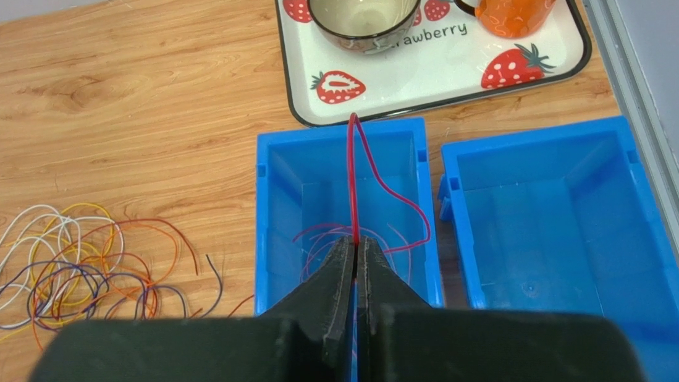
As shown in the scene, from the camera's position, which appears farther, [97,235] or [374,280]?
[97,235]

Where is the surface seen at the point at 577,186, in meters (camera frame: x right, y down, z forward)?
(0.240, -0.004, 0.391)

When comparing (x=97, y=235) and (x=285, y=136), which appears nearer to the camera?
(x=285, y=136)

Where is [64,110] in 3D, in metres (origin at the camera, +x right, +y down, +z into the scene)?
(-0.377, -0.110, 0.559)

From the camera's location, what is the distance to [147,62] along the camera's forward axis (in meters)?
0.56

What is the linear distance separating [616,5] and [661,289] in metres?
0.41

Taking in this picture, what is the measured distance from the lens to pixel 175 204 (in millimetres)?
488

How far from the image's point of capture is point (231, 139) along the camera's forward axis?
50.2 centimetres

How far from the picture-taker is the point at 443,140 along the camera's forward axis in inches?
17.96

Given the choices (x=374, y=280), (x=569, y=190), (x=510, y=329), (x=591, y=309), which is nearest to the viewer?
(x=510, y=329)

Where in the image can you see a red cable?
(351, 166)

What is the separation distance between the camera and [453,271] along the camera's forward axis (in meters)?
0.41

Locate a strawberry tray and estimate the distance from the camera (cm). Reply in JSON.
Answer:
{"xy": [401, 82], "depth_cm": 48.1}

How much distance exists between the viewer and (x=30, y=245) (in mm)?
505

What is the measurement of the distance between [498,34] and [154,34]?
1.521 ft

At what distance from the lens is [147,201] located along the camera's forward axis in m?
0.50

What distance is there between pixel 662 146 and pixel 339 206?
38.6 centimetres

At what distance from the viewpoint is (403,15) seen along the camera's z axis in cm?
45.9

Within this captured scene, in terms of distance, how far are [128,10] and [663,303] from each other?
0.72m
